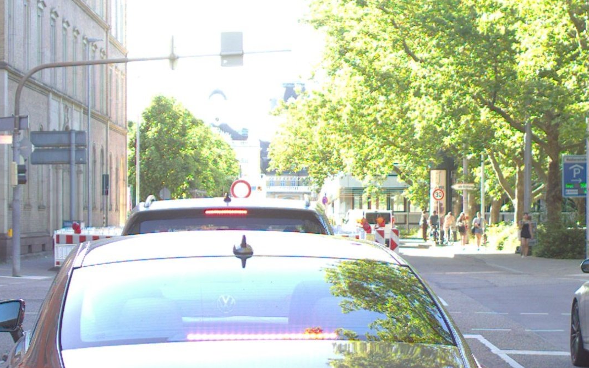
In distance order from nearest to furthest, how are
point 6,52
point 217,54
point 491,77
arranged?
1. point 217,54
2. point 6,52
3. point 491,77

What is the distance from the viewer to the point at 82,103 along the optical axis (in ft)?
235

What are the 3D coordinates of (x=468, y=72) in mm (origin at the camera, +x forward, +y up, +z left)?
(71046, 4178, -6526)

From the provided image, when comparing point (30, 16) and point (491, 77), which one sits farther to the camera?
point (491, 77)

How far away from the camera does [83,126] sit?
72.4 metres

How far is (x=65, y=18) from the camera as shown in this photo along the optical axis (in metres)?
66.6

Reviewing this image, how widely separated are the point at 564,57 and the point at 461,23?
12294mm

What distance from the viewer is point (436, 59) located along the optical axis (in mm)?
72834

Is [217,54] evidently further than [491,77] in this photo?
No

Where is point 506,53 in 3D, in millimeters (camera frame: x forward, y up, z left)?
(65537, 4504, -7340)

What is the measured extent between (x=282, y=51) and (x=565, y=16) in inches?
396

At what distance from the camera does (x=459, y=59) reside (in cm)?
6589

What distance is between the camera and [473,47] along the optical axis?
6671 cm

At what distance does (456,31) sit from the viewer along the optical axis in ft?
221

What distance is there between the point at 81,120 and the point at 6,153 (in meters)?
15.2

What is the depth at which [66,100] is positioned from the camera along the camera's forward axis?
67.0 m

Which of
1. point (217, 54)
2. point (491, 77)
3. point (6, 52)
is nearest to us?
point (217, 54)

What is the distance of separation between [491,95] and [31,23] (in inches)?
716

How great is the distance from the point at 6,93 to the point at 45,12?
24.2 ft

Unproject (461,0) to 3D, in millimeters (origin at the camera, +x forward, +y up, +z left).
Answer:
(66116, 6375, -5840)

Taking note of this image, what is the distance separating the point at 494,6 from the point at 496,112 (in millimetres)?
4279

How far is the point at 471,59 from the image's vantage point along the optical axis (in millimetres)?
65846
